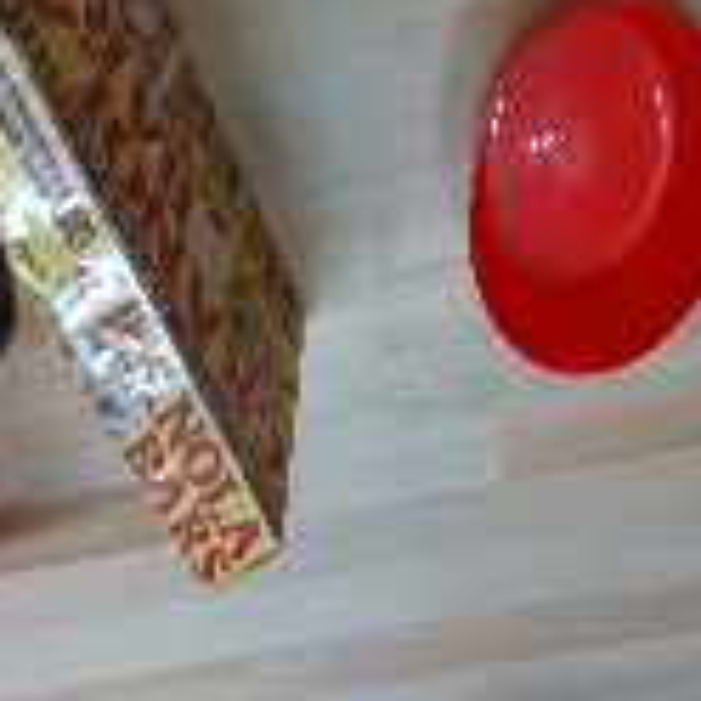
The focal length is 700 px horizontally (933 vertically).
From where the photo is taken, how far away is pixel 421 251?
1.093 feet

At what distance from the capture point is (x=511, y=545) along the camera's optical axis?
0.398 m

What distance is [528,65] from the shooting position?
0.301 metres

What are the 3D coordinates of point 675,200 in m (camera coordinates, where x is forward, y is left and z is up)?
(0.317, -0.147, 0.051)

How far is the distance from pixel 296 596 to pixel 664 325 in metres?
0.229

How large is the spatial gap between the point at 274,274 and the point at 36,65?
0.141 meters

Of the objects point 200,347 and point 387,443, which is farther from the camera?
point 387,443

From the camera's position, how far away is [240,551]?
240 mm

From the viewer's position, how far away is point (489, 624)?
0.419 meters

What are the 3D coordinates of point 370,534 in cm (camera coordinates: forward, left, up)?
(39.4, -1.1, -7.8)

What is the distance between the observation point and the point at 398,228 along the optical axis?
32.9 cm

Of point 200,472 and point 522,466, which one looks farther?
point 522,466

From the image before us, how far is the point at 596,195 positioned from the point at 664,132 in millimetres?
35

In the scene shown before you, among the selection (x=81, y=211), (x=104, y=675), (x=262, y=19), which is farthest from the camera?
(x=104, y=675)

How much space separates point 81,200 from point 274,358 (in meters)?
0.107

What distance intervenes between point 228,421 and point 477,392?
0.165 metres

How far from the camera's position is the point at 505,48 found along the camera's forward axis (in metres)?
0.300

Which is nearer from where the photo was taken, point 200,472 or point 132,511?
point 200,472

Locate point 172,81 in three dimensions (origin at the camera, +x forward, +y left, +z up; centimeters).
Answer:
(27.4, 6.9, 7.9)

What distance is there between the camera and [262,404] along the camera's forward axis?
26.5 centimetres

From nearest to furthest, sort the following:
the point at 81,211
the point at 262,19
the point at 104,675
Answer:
the point at 81,211 → the point at 262,19 → the point at 104,675

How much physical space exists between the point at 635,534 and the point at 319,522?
0.178 metres

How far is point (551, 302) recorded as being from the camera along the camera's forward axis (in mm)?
328
